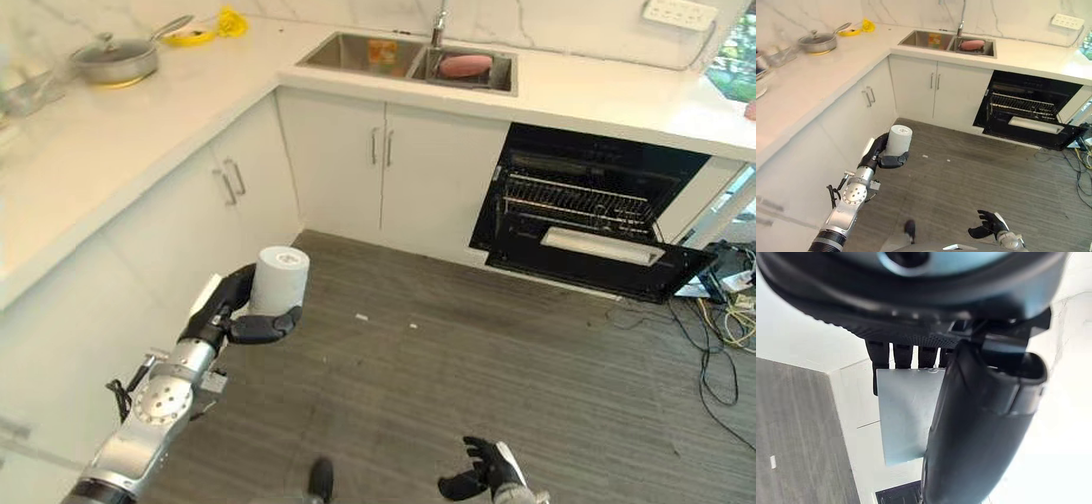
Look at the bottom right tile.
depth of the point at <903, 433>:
0.113 m
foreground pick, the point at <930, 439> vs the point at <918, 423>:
the point at <930, 439>
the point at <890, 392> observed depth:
0.109 m
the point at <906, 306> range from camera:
0.048 m
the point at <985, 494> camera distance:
0.070 m
